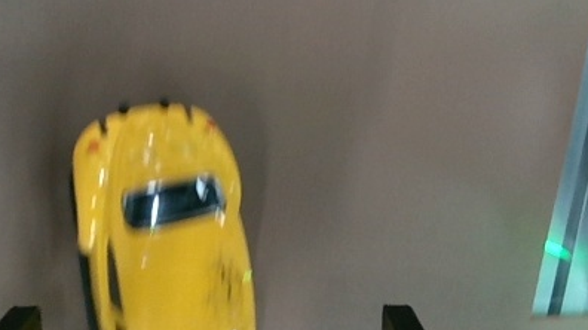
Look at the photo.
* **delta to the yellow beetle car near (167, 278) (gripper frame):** left: 1.0cm, up: 2.1cm, back: 2.4cm
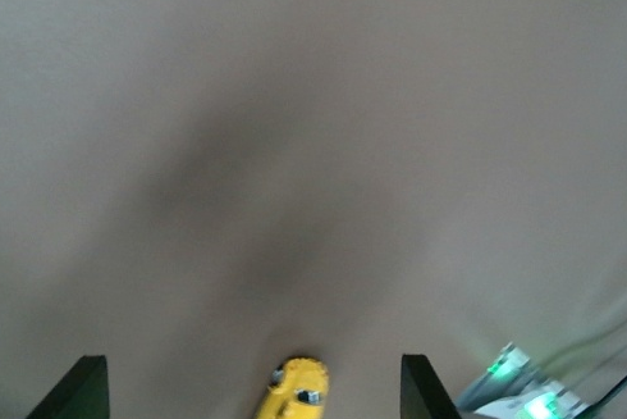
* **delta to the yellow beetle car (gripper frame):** right: 0.9cm, down: 15.9cm, forward: 23.9cm
